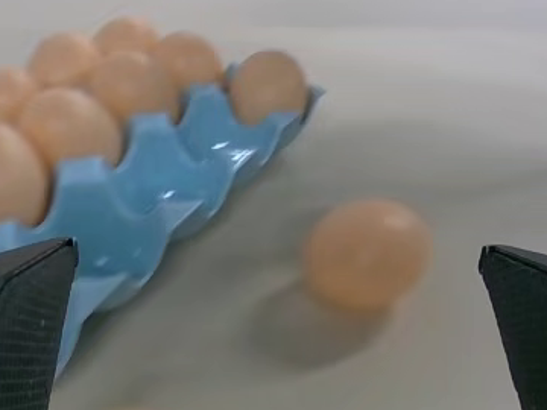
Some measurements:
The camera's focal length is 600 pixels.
Is the surface at (44, 249) more than 20 centimetres from where the picture was taken? Answer yes or no.
No.

The surface at (166, 401) and the surface at (43, 205): distance? Roughly is fine. Don't use digits.
Nine centimetres.

Identify the one closer to the camera: the surface at (43, 205) or the surface at (166, 401).
The surface at (166, 401).

Along the viewing direction, how far away is the surface at (0, 181)? Roughly is fine. Don't use digits.
Twenty centimetres.

Find the distance between the surface at (137, 307) and the camera. Roughly is fine. Don't use digits.
Twenty-two centimetres.

Which is the closer of the two, the surface at (338, 363) or the surface at (271, 220)?
The surface at (338, 363).

Estimate the distance that separates the surface at (44, 249) and the surface at (0, 181). Roughly is fine. Don't use digits.
Thirteen centimetres.

